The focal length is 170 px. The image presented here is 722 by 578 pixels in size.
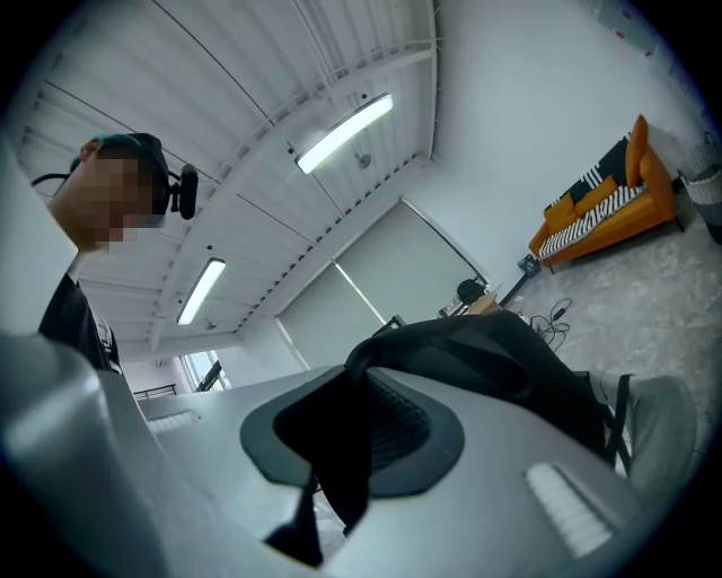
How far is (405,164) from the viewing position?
2678mm

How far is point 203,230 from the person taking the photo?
1.362 metres

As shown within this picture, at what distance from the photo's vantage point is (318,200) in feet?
7.162

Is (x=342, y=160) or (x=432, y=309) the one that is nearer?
(x=342, y=160)

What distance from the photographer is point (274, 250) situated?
2.371 m

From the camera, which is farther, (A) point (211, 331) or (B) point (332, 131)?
(A) point (211, 331)

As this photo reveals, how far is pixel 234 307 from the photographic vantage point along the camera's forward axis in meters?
2.685

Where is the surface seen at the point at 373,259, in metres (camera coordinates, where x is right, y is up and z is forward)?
(0.297, 0.448, 2.922)

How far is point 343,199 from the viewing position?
248.9cm

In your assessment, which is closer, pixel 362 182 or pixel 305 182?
pixel 305 182

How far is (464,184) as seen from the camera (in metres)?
2.393

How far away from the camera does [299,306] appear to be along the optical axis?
325.1 centimetres

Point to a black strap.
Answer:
(340, 453)

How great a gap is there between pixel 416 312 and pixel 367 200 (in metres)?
2.082

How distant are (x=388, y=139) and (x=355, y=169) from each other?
671 millimetres

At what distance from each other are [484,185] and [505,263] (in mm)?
1269

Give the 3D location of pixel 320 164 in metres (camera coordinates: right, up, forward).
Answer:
(-0.419, 1.416, 1.744)

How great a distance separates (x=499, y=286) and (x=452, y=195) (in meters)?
1.628
